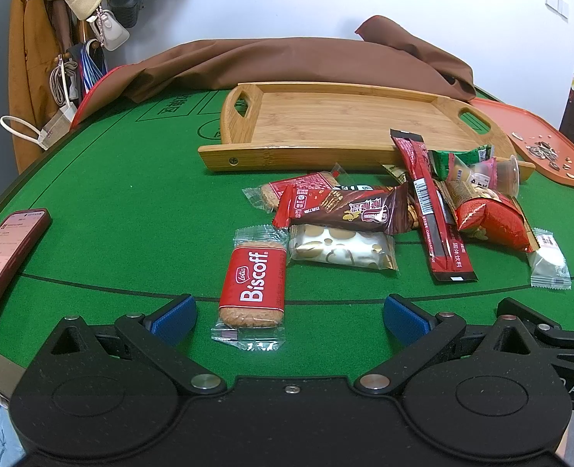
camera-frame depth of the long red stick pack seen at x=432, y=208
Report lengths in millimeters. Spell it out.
one hundred ninety-one millimetres
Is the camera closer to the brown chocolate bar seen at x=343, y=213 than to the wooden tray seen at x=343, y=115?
yes
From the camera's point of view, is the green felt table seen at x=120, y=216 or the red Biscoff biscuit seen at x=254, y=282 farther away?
the green felt table
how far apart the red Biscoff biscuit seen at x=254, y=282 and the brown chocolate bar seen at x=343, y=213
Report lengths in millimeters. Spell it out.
seventy-three millimetres
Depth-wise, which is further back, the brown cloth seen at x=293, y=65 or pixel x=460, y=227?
the brown cloth seen at x=293, y=65
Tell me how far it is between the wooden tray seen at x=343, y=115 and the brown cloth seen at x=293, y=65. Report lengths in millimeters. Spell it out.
two hundred two millimetres
